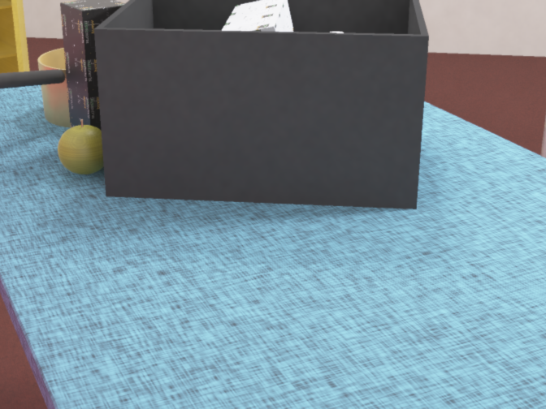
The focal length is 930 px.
At what distance from the camera does pixel (187,191) appear in inches? 47.0 inches.
pixel (255,112) or pixel (16,407) nearer to camera Pixel (255,112).
At what distance from the camera does pixel (140,114) appear in inches? 45.6 inches.
Between pixel (245,167) and pixel (58,118), which is nearer the lens? Pixel (245,167).
Range to pixel (21,136) in inches? 56.1 inches.
